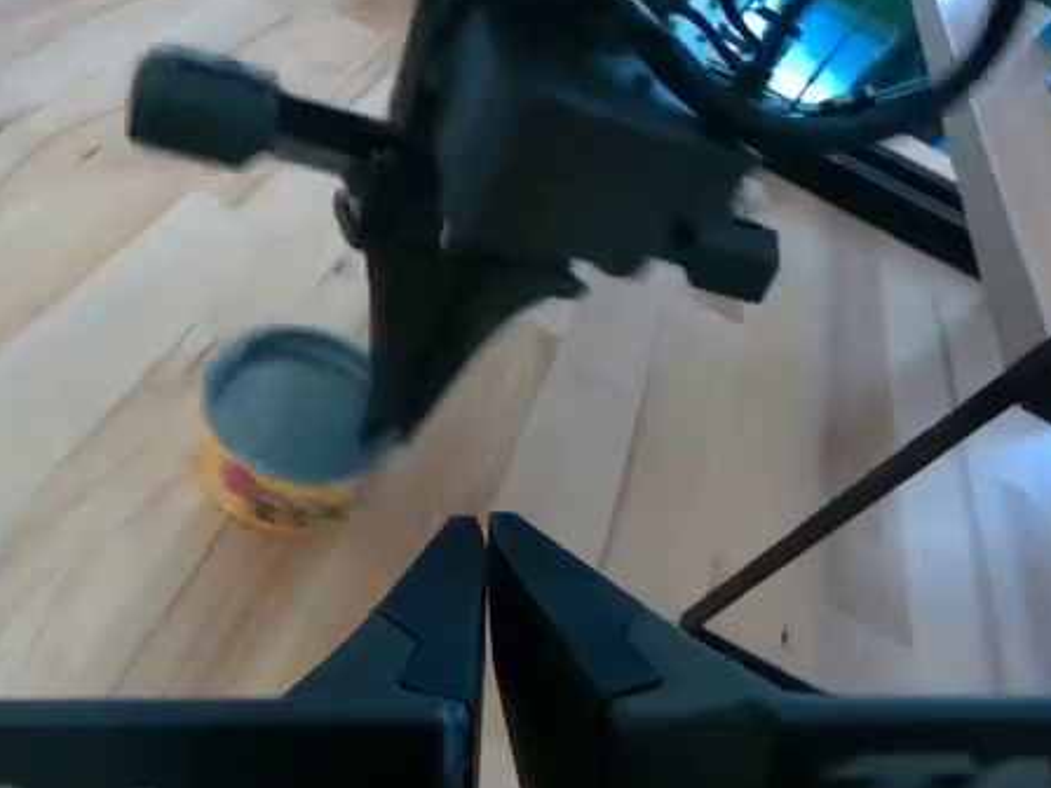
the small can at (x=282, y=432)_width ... 2.0in
